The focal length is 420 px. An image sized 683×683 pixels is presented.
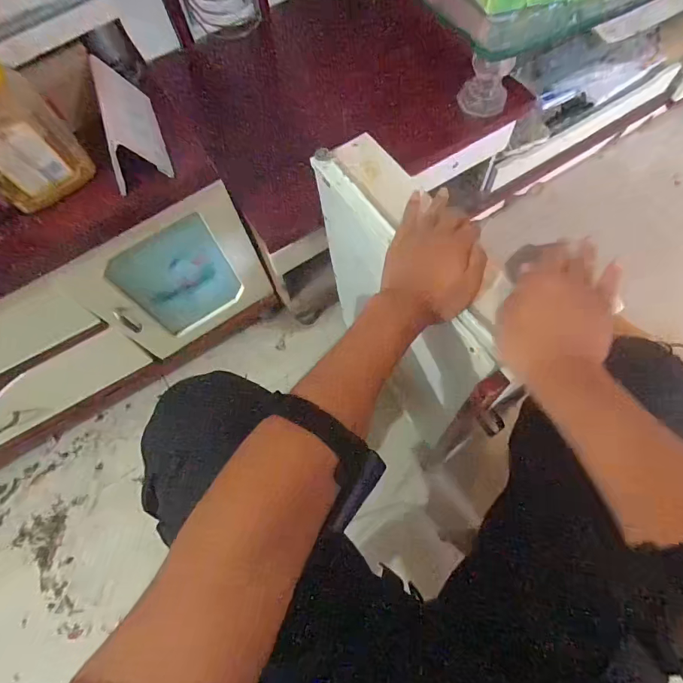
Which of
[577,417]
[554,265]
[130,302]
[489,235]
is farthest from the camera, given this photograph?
[489,235]

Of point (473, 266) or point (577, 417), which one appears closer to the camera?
point (577, 417)

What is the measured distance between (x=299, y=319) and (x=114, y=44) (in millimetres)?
538

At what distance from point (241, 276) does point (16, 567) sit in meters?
0.665

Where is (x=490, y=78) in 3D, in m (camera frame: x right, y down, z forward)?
(0.234, -0.415, 0.666)

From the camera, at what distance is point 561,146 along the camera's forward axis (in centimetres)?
101.0

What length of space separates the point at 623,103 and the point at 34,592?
5.316ft

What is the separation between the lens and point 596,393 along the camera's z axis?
0.306 metres

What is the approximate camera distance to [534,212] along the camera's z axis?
1.088 meters

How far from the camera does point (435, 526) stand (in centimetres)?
79.0

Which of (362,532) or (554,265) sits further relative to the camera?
(362,532)

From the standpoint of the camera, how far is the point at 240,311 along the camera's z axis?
2.859ft

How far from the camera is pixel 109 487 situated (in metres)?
0.840

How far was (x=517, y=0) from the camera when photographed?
552 mm

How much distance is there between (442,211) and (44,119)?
462 mm

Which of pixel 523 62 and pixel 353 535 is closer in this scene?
pixel 353 535

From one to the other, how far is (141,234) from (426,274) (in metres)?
0.404

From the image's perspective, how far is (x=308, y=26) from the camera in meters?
0.815

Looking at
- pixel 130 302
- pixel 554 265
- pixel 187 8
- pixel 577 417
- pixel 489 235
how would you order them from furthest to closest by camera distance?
pixel 489 235
pixel 187 8
pixel 130 302
pixel 554 265
pixel 577 417

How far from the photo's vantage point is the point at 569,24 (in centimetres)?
58.6

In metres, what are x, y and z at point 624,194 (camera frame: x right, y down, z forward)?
(0.738, -0.383, 1.101)

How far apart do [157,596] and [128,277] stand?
513mm

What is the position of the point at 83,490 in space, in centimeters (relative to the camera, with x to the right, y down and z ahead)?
(-51.5, 29.9, 84.4)
